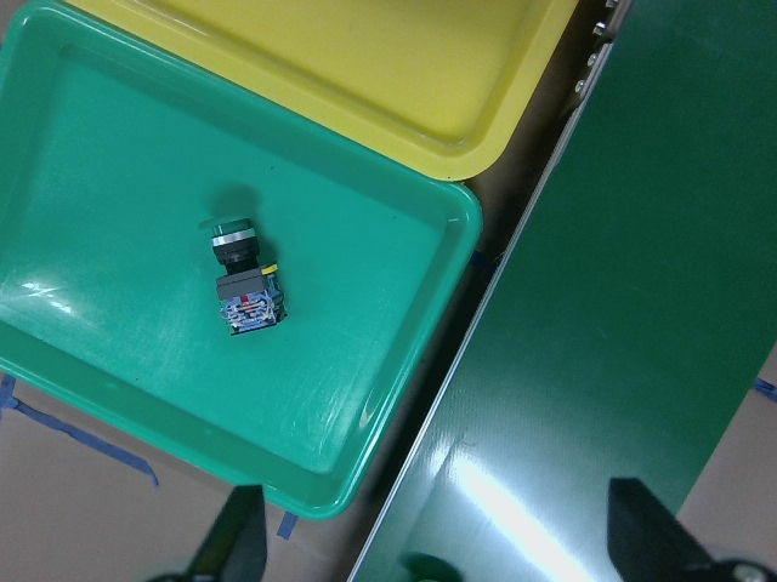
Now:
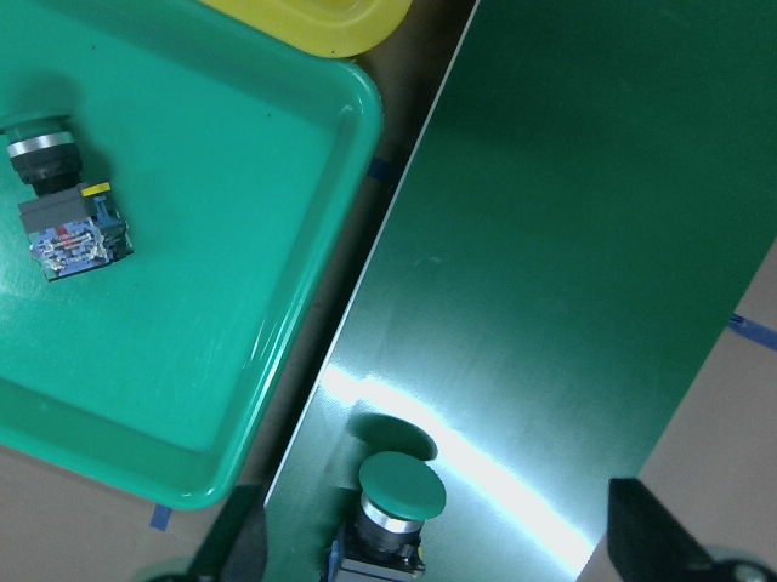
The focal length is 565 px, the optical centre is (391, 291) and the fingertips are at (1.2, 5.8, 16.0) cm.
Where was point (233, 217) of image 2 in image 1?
[362, 292]
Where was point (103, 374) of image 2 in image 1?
[256, 408]
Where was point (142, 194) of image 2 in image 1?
[298, 273]
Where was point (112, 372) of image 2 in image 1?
[262, 407]
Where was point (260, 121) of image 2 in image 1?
[387, 222]
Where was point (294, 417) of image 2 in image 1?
[399, 458]
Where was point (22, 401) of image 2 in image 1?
[195, 426]
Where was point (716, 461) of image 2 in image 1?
[750, 512]
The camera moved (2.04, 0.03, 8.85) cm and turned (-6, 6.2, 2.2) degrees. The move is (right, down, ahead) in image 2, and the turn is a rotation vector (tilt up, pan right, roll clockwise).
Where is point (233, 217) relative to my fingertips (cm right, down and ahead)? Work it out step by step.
Same point in image 1: (362, 292)
Lens distortion: small
Corrected for the turn = (362, 292) rotated by (6, -6.2, -2.2) degrees = (299, 235)
Disparity in x = 299 - 233 = 66 px
Pixels from centre = 299 - 391 = -92 px
Depth = (focal length · move right - pixels from centre · move ahead) / disparity = (565 · 2.04 - (-92) · 8.85) / 66 = (1152.6 - (-814.2)) / 66 = 1966.8 / 66 = 29.8 cm
Right of the camera = (x - centre x) · depth / focal length = (233 - 391) · 29.8 / 565 = -8.3 cm
Down from the camera = (y - centre y) · depth / focal length = (217 - 291) · 29.8 / 565 = -3.9 cm
Offset = (right, down, depth) - fingertips = (-8.3, -3.9, 29.8) - (1.2, 5.8, 16.0) = (-9.5, -9.7, 13.8) cm
Would the fingertips close on that exact spot? no
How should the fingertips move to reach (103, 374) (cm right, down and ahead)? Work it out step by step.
Same point in image 1: (256, 408)
Lens distortion: small
Corrected for the turn = (256, 408) rotated by (6, -6.2, -2.2) degrees = (196, 356)
Disparity in x = 196 - 103 = 93 px
Pixels from centre = 196 - 391 = -195 px
Depth = (focal length · move right - pixels from centre · move ahead) / disparity = (565 · 2.04 - (-195) · 8.85) / 93 = (1152.6 - (-1725.75)) / 93 = 2878.35 / 93 = 30.9 cm
Right of the camera = (x - centre x) · depth / focal length = (103 - 391) · 30.9 / 565 = -15.8 cm
Down from the camera = (y - centre y) · depth / focal length = (374 - 291) · 30.9 / 565 = 4.5 cm
Offset = (right, down, depth) - fingertips = (-15.8, 4.5, 30.9) - (1.2, 5.8, 16.0) = (-17.0, -1.3, 14.9) cm
Would the fingertips close on that exact spot? no
